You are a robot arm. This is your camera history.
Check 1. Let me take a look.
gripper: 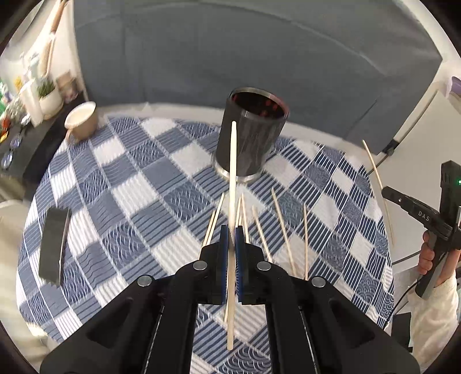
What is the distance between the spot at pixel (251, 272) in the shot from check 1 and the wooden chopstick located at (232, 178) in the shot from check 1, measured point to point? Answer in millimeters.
72 mm
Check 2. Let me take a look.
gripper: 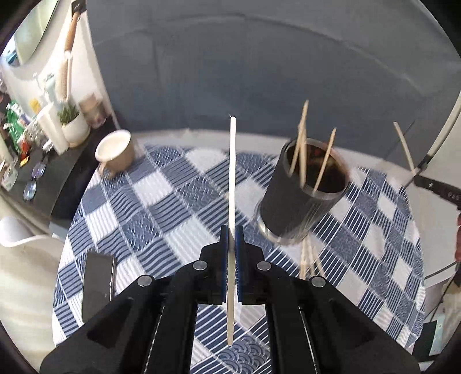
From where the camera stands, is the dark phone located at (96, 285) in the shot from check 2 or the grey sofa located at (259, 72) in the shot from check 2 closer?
the dark phone
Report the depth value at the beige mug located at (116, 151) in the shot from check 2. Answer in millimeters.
346 mm
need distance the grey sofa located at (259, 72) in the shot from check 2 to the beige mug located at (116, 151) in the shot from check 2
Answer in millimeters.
370 mm
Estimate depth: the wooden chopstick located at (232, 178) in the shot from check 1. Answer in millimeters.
131 mm
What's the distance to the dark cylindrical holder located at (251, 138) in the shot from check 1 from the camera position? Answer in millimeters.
274 mm
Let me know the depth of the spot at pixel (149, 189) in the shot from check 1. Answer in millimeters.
323 mm
